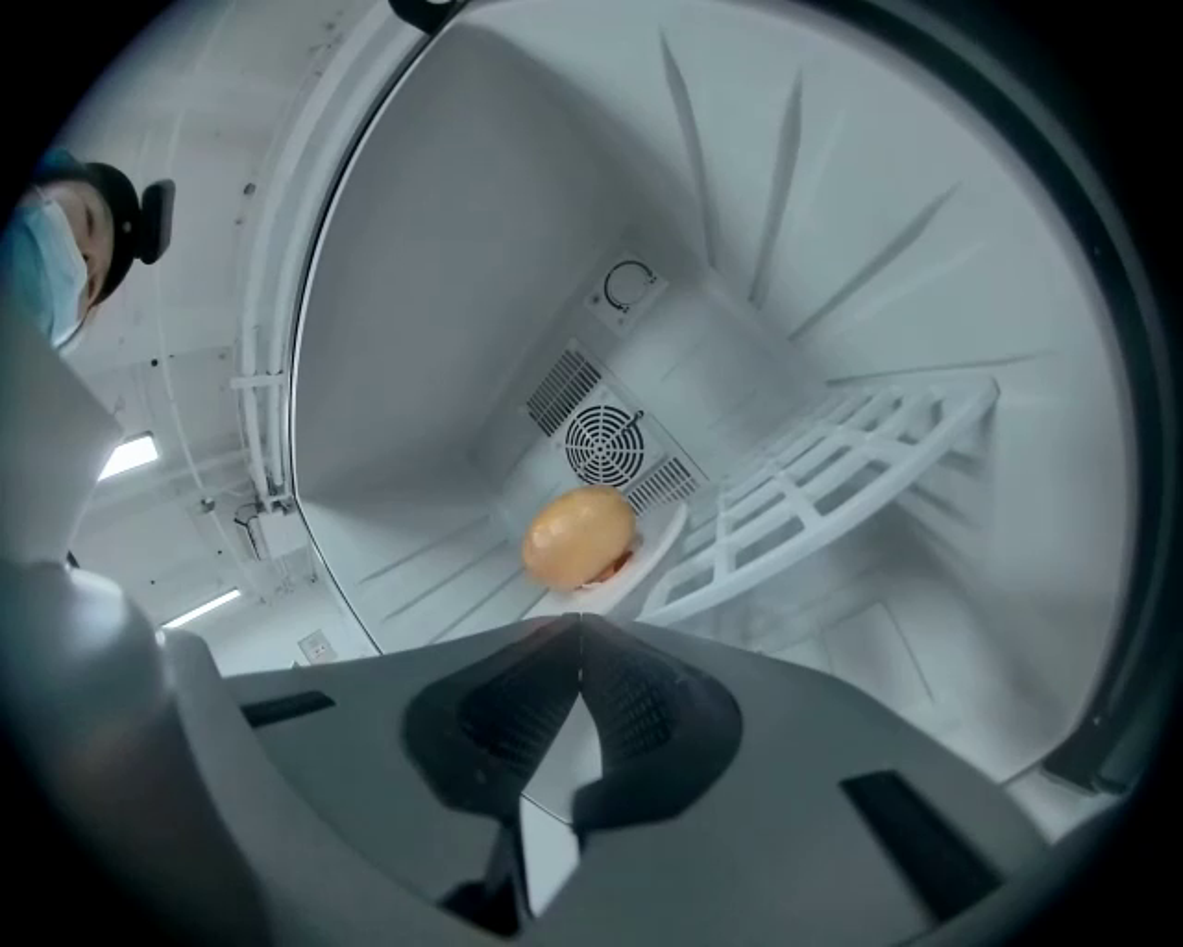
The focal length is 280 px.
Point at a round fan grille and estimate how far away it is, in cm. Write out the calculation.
Position in the image: (605, 444)
Endpoints: (566, 445), (644, 445)
Size in the image = 644 - 566 = 78 px
Physical size ≈ 8.0 cm
Depth = focal length · physical size / size in the image = 280 · 8.0 / 78 = 28.7 cm
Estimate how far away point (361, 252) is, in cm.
10.1
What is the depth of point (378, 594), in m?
0.206
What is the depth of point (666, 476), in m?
0.250
